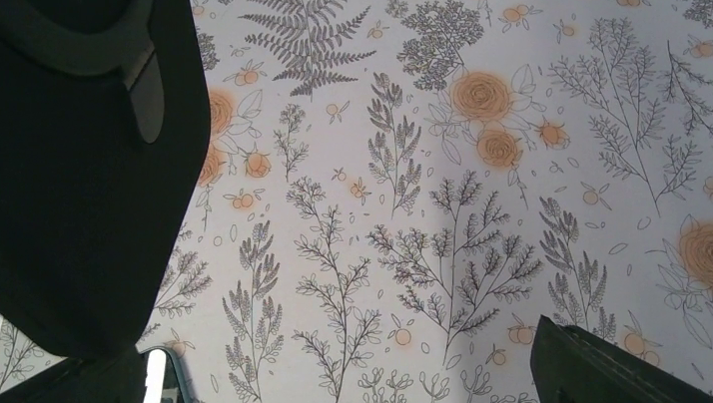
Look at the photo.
Query: Need to know if the case at pixel (33, 139) is further from the camera than point (289, 203). (yes/no)
Result: no
Query: Need to know if point (101, 376) is further from the camera than point (377, 365). (yes/no)
Result: no
Query: Need to know if point (501, 37) is further from the camera than point (335, 230). (yes/no)
Result: yes
Query: Estimate the true distance between point (377, 365) and the case at pixel (33, 139).
Result: 0.225 meters
Query: How far off is point (101, 376) from point (501, 37)?
Result: 0.327 meters
